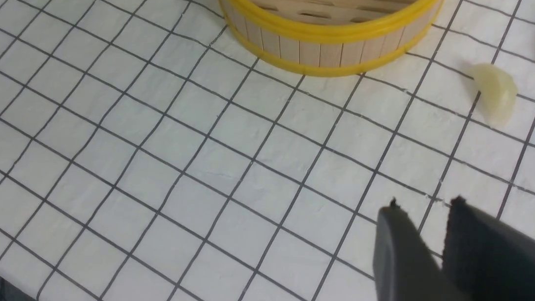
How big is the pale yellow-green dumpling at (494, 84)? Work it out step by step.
Physical span ≈ 5.2 cm
Endpoints: (488, 64), (506, 122)
Span in pixels = √((506 − 488)² + (122 − 64)²) = 61 px
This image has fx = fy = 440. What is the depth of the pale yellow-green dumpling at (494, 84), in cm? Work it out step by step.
Distance = focal length × physical span ÷ span in pixels = 440 × 5.2 ÷ 61 = 37.5 cm
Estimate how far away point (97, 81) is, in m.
0.443
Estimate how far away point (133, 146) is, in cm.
41.0
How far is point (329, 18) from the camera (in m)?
0.410
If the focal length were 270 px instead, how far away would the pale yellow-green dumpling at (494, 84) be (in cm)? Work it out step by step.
Distance = focal length × physical span ÷ span in pixels = 270 × 5.2 ÷ 61 = 23.0 cm
